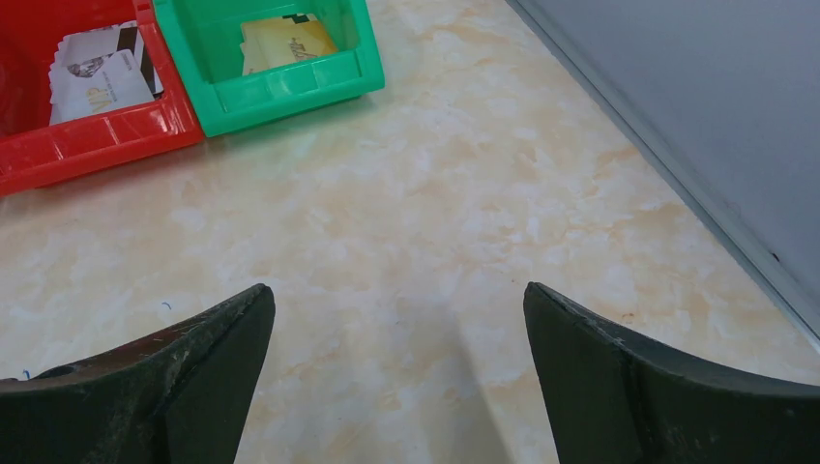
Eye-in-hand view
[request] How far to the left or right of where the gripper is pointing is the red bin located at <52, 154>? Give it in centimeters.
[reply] Left by 19.7 cm.
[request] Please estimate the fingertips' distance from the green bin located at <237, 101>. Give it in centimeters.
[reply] 17.9 cm.
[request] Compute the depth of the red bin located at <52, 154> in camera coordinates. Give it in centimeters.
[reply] 23.2 cm.
